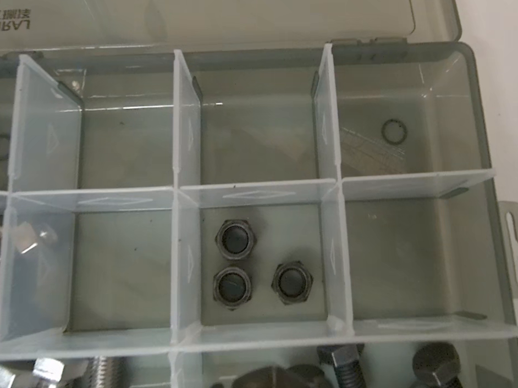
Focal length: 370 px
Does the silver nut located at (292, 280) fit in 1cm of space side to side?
No.
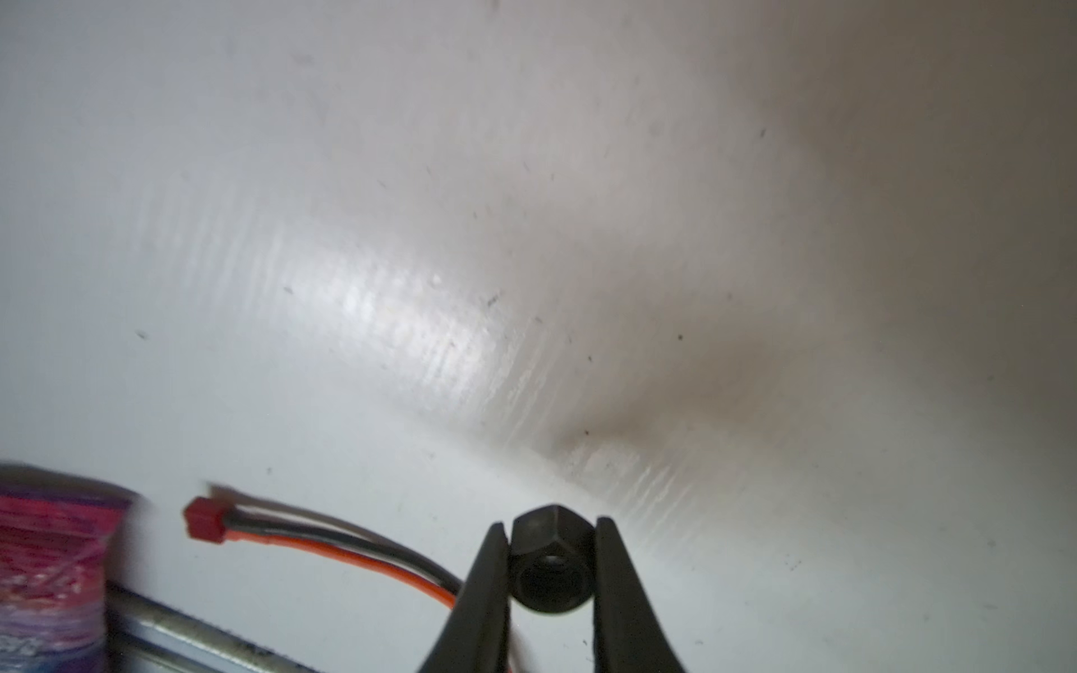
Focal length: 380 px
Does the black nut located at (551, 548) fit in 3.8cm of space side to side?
Yes.
